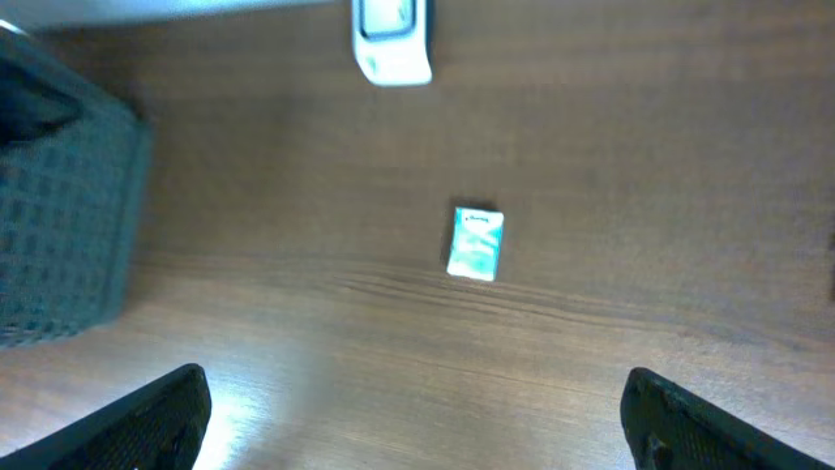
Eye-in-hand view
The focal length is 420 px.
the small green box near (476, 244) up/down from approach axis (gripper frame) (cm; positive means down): 13.4
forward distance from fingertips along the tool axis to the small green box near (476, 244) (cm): 34.9
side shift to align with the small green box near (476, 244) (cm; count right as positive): 6.7
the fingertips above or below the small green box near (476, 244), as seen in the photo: below
